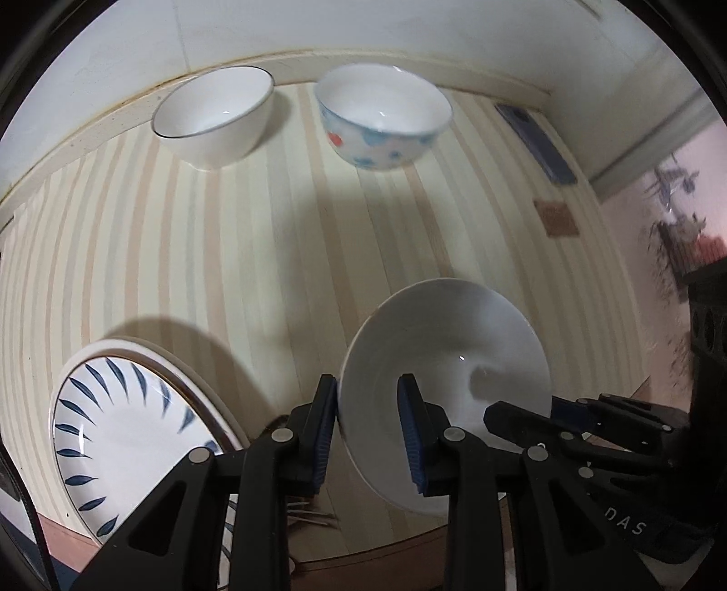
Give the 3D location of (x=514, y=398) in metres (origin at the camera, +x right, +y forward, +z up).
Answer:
(0.082, 0.132, -0.049)

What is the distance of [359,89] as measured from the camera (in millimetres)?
201

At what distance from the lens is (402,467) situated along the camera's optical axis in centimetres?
11.2

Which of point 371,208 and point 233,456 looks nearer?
point 233,456

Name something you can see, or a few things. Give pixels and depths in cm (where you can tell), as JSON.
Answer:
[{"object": "desk", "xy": [255, 237], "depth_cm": 19.6}, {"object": "leaf-pattern plate", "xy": [118, 436]}, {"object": "plain white bowl", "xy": [445, 387]}, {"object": "rimmed bowl", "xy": [213, 116], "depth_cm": 20.6}]

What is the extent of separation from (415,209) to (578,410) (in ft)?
0.64

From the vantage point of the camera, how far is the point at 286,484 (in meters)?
0.06

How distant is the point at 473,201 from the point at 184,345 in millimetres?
279

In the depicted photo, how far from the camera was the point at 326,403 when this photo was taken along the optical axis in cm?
9.3

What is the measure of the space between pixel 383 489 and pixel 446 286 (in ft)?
0.32

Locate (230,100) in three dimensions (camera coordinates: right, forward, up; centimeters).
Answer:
(-13.4, 19.3, 20.6)

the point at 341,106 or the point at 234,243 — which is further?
the point at 341,106

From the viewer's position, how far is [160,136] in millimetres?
140

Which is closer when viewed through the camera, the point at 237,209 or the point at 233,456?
the point at 233,456

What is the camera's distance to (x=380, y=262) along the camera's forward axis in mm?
208

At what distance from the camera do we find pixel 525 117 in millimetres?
300

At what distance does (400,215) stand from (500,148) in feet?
0.62

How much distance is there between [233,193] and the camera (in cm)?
20.1
